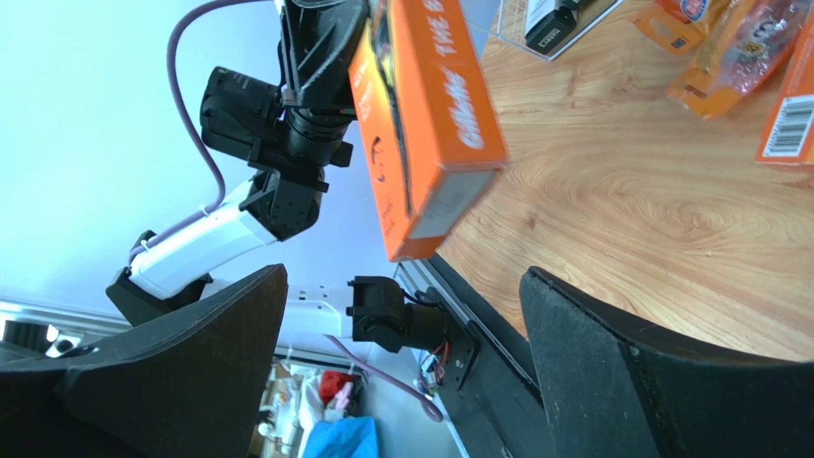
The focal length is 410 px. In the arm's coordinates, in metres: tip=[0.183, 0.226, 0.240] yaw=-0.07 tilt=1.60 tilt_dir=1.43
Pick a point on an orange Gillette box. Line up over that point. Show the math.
Orange Gillette box: pixel (425, 113)
Where the gripper would land: (807, 381)
Offset right in the image ≈ 0.048 m (as if seen from straight overhead; perspective puts the point's pixel left of the landing spot)
Offset up in the image ≈ 0.026 m
Image right, in the arm's axes = (cos(yaw), sin(yaw)) = (cos(-0.07), sin(-0.07)) = (0.998, -0.070)
Image up, in the arm's axes = (-sin(yaw), cos(yaw)) = (0.070, 0.998)
Move = offset right × image right + offset up × image up = 0.048 × (0.998, -0.070) + 0.026 × (0.070, 0.998) = (0.050, 0.023) m
Goal = tip + move = (0.183, 0.226) + (0.050, 0.023) = (0.233, 0.249) m
Distance to move = √(0.050² + 0.023²) = 0.055 m
Lined up already (within 0.02 m)? 0.055 ≥ 0.02, so no
